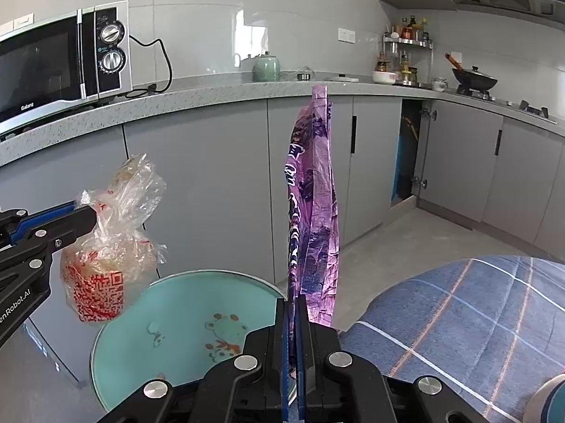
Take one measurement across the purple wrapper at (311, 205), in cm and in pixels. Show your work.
Physical span ≈ 2.7 cm
Endpoints: (290, 206), (337, 204)
Span in the image = √((337 - 290)² + (206 - 204)²) = 47 px
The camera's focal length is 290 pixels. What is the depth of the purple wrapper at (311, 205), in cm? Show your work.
Distance = focal length × physical span / span in the image = 290 × 2.7 / 47 = 16.7 cm
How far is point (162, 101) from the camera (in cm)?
53.7
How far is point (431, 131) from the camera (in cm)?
152.0
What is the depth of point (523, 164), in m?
1.15
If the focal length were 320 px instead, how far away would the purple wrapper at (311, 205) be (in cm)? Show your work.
Distance = focal length × physical span / span in the image = 320 × 2.7 / 47 = 18.4 cm
